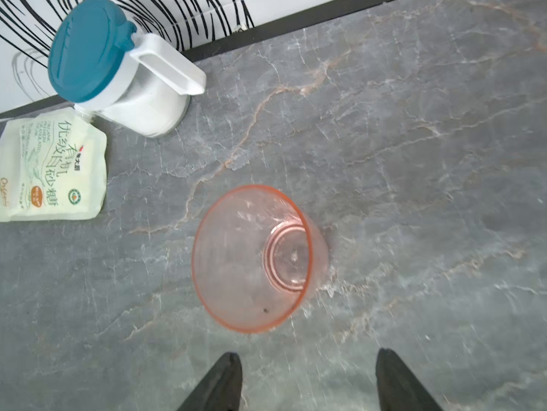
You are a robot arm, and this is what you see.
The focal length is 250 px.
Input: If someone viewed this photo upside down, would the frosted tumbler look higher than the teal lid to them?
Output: Yes
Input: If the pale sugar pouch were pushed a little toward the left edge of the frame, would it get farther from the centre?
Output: Yes
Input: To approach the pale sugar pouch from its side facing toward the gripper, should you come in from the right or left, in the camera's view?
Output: Right
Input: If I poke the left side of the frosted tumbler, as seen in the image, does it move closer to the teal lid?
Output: No
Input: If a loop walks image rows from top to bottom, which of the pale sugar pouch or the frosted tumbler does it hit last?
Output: The frosted tumbler
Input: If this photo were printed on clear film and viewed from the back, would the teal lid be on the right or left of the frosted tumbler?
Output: Right
